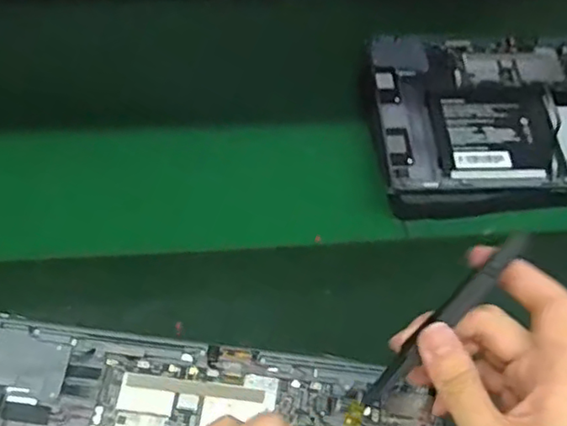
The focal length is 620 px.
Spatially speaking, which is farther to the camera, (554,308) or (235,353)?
(235,353)

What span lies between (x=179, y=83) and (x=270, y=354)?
40.8 centimetres

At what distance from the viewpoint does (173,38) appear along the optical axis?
0.666 metres

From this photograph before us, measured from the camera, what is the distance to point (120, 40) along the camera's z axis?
26.22 inches

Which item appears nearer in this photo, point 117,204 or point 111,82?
point 117,204

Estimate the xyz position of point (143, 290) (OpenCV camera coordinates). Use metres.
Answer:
(-0.097, 0.055, 0.428)

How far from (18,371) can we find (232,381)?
0.380ft

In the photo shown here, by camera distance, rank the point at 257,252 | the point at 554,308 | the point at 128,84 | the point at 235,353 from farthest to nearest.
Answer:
the point at 128,84, the point at 257,252, the point at 235,353, the point at 554,308

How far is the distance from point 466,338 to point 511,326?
0.072 ft

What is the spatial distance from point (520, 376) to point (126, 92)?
0.517 meters

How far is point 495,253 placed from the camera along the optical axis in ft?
0.976

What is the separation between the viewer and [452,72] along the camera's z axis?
544 mm

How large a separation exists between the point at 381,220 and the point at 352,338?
0.374 feet

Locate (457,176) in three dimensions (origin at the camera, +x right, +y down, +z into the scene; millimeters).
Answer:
(132, -25, 475)

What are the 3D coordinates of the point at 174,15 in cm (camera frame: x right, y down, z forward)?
(-11.0, -19.4, 66.0)

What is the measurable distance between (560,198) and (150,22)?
0.432m

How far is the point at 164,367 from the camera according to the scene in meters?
0.332

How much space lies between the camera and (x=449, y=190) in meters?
0.468

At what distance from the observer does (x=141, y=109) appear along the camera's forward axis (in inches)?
26.46

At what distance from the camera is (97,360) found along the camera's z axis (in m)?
0.333

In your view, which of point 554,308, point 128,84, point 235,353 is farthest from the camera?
point 128,84

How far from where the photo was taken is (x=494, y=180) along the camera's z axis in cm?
47.6

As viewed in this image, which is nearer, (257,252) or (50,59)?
(257,252)
